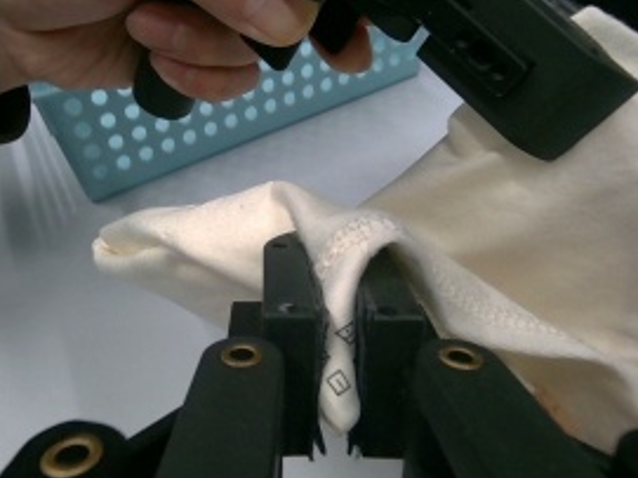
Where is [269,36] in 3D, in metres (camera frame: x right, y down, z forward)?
(-0.013, -0.052, 0.130)

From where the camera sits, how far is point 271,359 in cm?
6.9

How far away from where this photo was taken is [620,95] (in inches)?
3.43

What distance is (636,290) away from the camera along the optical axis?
0.329 ft

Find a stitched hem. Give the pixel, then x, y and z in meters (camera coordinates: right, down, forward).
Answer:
(337, 307), at (0.003, 0.011, 0.083)

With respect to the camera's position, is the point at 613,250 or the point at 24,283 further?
the point at 24,283

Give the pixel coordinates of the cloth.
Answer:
[594,224]

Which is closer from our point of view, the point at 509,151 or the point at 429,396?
the point at 429,396

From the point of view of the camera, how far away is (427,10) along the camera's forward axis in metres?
0.110

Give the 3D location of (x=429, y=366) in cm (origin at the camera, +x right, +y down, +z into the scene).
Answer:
(1.4, 1.7, 6.9)

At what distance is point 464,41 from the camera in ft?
0.363

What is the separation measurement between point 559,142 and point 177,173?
0.919ft

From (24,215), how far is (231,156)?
0.141m

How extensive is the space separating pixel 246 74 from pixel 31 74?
0.081 metres

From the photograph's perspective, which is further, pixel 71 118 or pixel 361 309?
pixel 71 118

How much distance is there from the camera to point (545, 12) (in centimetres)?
9.1

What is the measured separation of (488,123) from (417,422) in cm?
5.2

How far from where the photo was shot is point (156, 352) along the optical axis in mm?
237

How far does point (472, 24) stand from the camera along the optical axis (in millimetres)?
108
